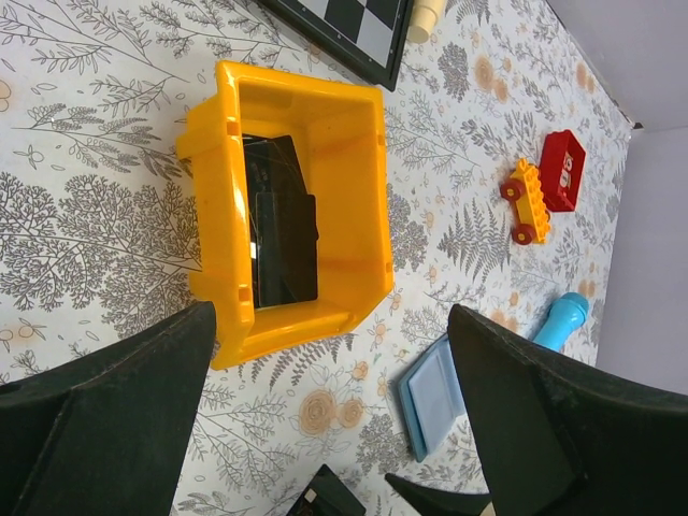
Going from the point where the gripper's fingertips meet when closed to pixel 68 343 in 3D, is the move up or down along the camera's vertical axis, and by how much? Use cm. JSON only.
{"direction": "down", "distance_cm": 3.0}

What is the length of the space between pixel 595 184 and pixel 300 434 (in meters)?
0.68

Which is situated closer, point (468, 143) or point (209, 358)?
point (209, 358)

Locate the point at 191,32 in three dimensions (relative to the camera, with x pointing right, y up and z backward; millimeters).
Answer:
(-97, 154, -281)

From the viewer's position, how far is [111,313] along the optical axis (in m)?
0.26

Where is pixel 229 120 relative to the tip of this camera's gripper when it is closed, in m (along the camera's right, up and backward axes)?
(-0.053, 0.091, -0.069)

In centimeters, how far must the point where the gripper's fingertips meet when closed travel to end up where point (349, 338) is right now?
24.1

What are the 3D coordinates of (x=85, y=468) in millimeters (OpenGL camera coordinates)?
(-43, -36, -72)

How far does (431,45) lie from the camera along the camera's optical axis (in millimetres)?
438

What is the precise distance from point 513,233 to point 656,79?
45.8cm

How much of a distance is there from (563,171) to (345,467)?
489 millimetres

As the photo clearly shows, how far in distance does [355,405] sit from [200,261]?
0.664 ft

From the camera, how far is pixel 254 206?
1.007 ft

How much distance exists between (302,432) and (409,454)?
15.1cm

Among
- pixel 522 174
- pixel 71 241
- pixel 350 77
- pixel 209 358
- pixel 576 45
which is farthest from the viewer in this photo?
pixel 576 45

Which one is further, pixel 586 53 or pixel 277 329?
pixel 586 53

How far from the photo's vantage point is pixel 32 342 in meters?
0.23

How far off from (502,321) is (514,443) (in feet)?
1.63

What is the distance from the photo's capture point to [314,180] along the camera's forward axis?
13.48 inches

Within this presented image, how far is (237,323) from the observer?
0.23 metres

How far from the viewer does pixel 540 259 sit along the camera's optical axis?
61.5 centimetres

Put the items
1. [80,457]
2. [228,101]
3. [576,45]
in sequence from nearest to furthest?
[80,457] < [228,101] < [576,45]

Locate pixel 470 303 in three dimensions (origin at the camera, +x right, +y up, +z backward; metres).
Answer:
(0.161, -0.051, -0.505)

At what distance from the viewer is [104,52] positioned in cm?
24.9

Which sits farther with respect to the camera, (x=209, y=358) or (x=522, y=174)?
(x=522, y=174)

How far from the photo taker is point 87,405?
7.2 cm

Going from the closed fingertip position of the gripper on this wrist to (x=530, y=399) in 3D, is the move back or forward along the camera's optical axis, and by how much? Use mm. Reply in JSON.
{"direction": "back", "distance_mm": 63}
